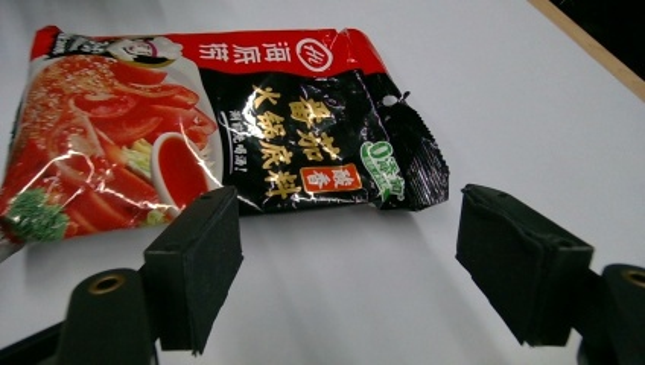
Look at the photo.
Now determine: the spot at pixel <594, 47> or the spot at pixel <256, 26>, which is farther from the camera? spot at pixel <594, 47>
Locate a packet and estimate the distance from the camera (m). <190, 130>, 0.165 metres
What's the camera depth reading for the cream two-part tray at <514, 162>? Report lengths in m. not visible
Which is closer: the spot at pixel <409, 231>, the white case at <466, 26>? can't see any white case
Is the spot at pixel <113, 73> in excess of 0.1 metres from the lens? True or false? true
